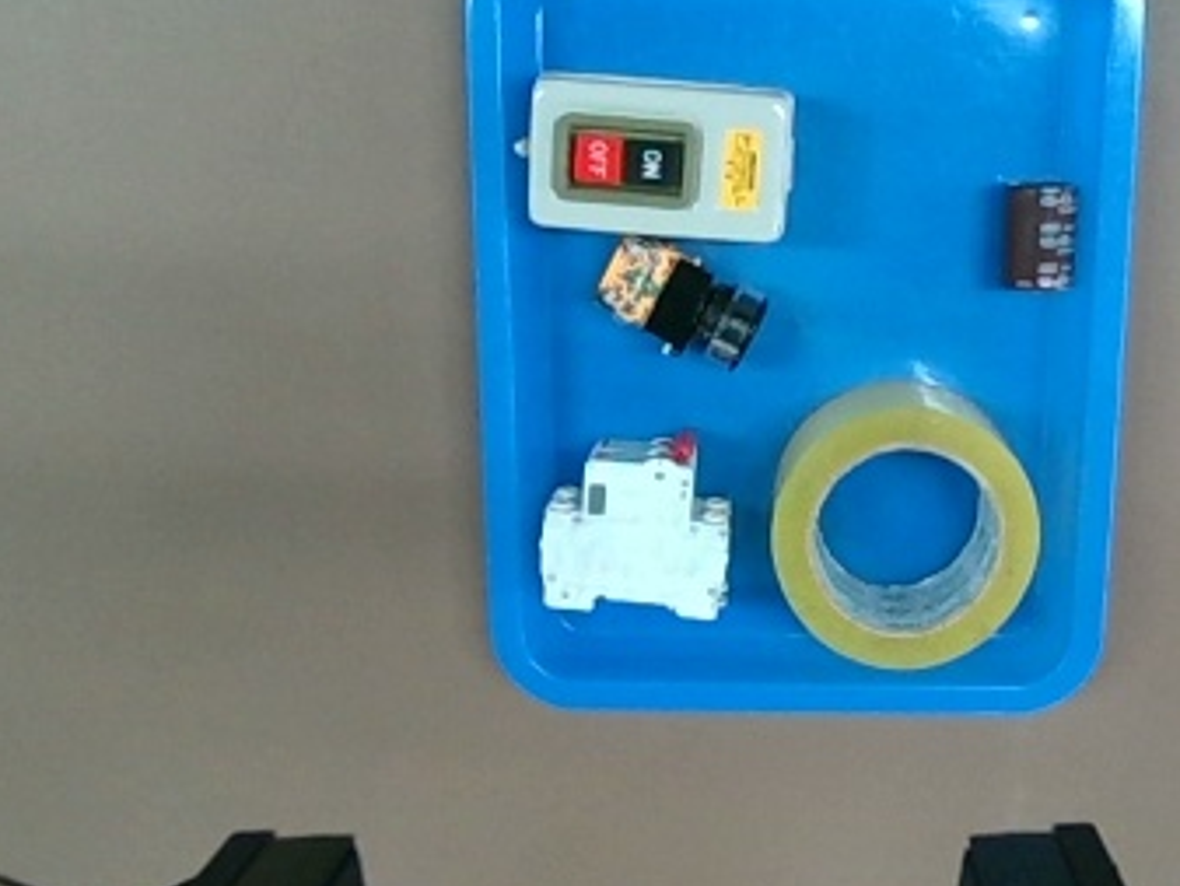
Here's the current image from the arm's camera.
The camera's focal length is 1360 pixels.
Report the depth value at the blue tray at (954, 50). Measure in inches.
I'd say 21.8 in.
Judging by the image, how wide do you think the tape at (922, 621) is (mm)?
That'd be about 108 mm.
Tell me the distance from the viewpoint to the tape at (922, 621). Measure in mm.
574 mm or so.
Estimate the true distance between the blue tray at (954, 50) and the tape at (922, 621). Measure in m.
Somewhere around 0.237 m.
